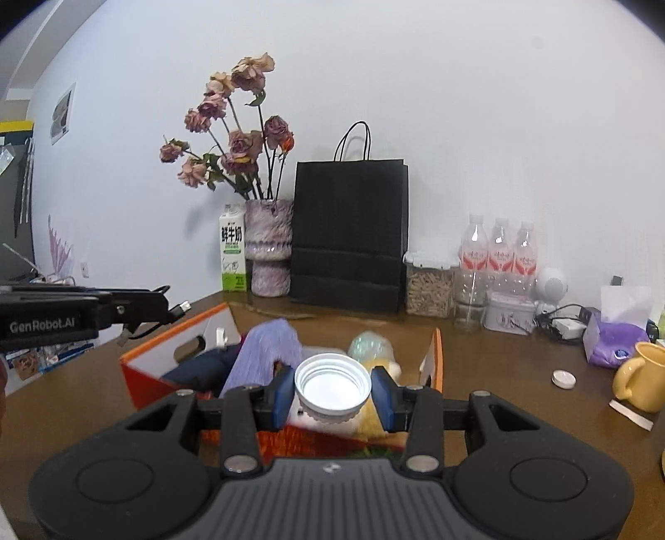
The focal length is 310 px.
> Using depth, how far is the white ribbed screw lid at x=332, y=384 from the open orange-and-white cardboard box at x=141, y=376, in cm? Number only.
23.0
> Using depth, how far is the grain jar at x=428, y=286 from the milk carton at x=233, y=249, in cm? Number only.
49.0
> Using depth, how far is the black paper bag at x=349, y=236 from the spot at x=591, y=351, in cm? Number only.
53.6
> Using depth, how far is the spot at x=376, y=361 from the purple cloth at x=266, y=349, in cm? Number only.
12.8
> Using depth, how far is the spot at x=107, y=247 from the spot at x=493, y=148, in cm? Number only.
151.8
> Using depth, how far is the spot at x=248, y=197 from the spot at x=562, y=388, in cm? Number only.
75.7
